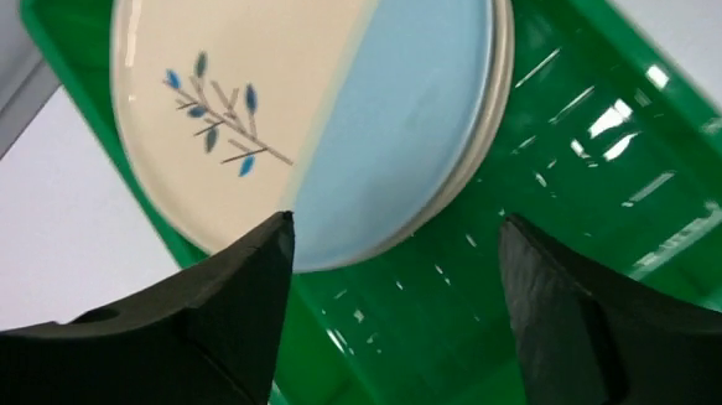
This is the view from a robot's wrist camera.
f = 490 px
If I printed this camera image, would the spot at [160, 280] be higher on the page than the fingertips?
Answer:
No.
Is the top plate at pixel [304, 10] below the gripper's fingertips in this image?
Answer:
No.
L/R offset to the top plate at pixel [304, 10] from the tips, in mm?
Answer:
My estimate is 48 millimetres left.
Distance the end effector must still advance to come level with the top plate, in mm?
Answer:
Approx. 138 millimetres.
